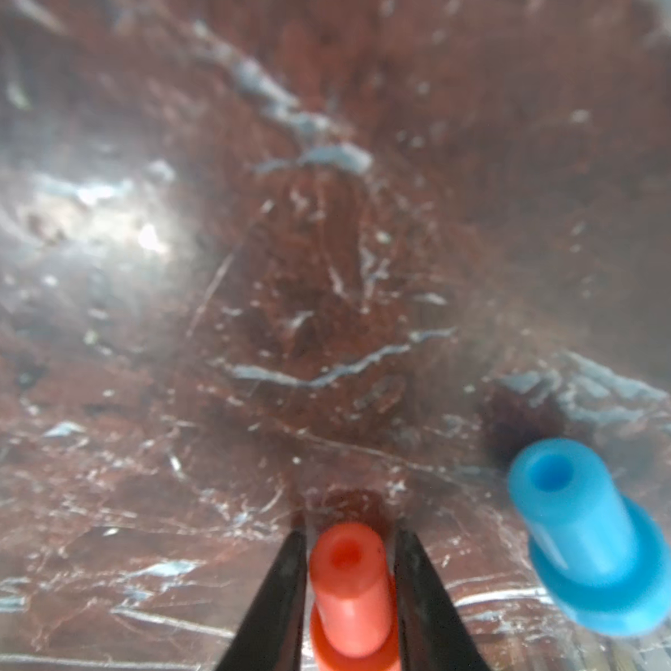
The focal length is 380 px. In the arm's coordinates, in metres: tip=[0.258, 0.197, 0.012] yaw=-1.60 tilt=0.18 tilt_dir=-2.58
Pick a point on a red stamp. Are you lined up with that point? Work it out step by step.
Red stamp: pixel (347, 588)
Going straight down, the gripper lands at: (352, 551)
Gap right in the picture: about -0.002 m
Gap up in the picture: about 0.006 m (as if seen from straight overhead; perspective puts the point's pixel below the landing spot)
Picture right, in the arm's axes = (cos(yaw), sin(yaw)) = (cos(-1.60), sin(-1.60)) = (-0.029, -1.000)
Picture up, in the arm's axes = (-sin(yaw), cos(yaw)) = (1.000, -0.029)
Move = gap right * picture right + gap up * picture up = -0.002 * (-0.029, -1.000) + 0.006 * (1.000, -0.029) = (0.006, 0.002) m
New position = tip + move = (0.258, 0.197) + (0.006, 0.002) = (0.264, 0.199) m
Distance to move = sqrt(0.006^2 + 0.002^2) = 0.006 m
Lined up (within 0.02 m)? 0.006 < 0.02, so yes
